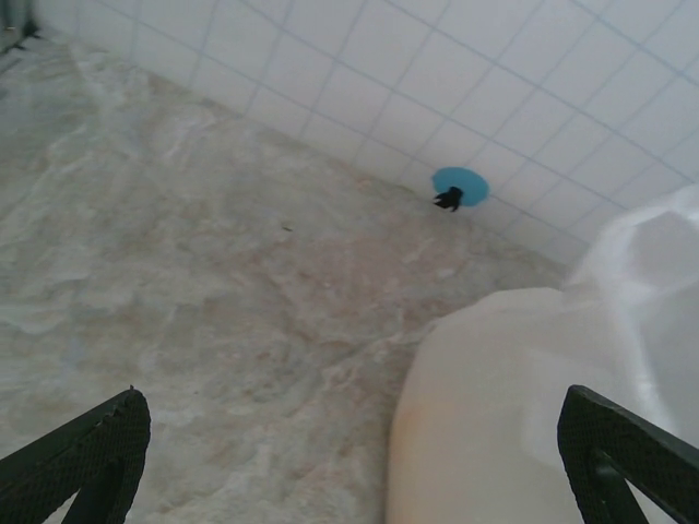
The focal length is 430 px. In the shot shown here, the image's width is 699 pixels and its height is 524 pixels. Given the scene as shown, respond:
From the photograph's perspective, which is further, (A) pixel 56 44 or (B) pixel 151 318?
(A) pixel 56 44

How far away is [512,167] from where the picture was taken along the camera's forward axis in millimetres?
577

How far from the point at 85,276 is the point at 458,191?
474 millimetres

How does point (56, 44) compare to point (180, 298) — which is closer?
point (180, 298)

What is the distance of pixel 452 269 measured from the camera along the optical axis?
0.539 m

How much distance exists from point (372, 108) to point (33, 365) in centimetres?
43.3

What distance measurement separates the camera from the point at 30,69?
41.7 cm

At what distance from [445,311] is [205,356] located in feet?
0.883

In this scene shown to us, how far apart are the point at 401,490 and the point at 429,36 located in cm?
44.3

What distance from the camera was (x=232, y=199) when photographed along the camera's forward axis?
43.9 cm

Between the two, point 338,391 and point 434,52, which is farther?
point 434,52

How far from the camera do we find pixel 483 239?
61.1 cm

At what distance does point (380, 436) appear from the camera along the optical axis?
14.11 inches

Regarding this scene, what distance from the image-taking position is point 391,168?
594mm

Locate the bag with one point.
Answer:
[524,415]

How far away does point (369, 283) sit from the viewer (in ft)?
1.502

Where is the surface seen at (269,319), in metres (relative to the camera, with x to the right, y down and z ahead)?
(-0.069, 0.049, 0.377)

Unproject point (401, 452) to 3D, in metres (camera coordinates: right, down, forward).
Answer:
(0.040, 0.142, 0.322)
